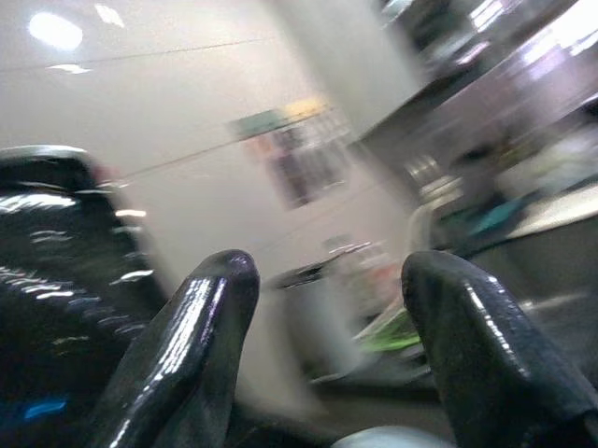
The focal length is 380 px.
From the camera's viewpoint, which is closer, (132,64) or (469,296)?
(469,296)

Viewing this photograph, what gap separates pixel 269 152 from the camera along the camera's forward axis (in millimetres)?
985

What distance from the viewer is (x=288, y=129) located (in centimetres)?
105.0

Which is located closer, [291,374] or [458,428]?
[458,428]

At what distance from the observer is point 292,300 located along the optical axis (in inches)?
34.45

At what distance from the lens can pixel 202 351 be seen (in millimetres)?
63

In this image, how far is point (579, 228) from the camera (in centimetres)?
89.3

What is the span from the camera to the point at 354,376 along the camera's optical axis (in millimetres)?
822

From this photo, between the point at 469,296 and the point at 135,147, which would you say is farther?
the point at 135,147

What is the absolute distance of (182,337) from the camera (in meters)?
0.065

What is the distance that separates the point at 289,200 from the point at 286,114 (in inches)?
10.81

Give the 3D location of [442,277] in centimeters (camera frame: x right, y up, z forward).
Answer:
(3.0, -1.1, 8.1)

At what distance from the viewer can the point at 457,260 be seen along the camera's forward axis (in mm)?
86

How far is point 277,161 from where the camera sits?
3.242 feet

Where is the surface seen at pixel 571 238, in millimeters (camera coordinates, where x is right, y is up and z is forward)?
(651, -24, 908)

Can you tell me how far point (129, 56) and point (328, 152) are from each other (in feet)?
1.836

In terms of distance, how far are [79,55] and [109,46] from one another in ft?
0.227

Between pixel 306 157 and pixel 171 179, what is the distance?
38.2 centimetres

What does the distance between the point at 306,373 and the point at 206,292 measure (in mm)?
844

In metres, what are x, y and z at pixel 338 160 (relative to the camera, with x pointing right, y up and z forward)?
(0.109, 0.199, 1.110)

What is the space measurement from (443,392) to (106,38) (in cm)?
104.3
